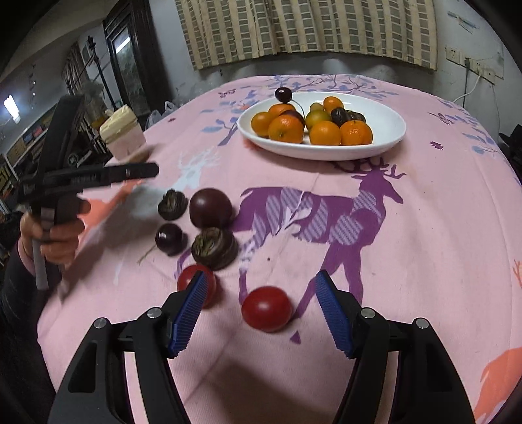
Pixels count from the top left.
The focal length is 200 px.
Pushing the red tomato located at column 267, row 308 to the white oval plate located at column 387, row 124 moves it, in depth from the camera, farther
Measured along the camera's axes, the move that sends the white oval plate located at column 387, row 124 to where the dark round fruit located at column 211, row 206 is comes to 235 millimeters left, 138 millimeters down and 73 millimeters back.
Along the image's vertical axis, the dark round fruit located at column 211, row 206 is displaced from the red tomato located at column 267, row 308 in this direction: up.
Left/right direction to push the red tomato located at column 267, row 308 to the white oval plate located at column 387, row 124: right.
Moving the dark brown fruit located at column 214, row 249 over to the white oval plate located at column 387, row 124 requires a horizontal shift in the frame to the right.
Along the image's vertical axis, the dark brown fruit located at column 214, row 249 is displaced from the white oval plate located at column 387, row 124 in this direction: down.
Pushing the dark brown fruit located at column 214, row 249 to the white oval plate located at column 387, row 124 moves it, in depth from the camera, farther
